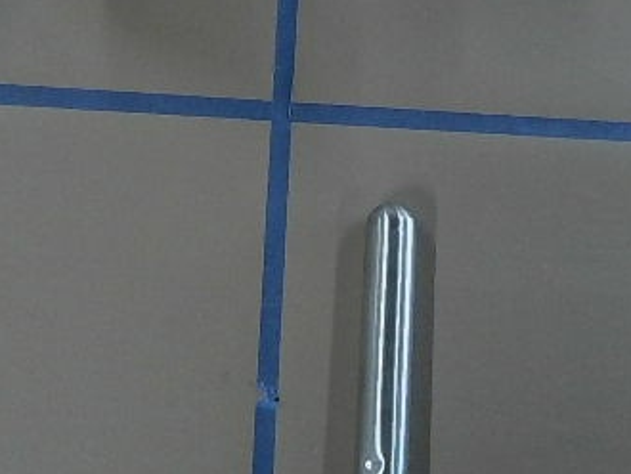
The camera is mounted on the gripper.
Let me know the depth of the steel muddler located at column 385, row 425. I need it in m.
0.411 m
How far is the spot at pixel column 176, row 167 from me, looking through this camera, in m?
0.426 m
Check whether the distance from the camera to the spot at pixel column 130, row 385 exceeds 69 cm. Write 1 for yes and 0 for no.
0
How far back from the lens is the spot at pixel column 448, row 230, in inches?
16.9 in
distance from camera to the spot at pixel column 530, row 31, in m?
0.435 m
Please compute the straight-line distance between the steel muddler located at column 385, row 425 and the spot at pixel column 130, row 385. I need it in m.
0.118 m
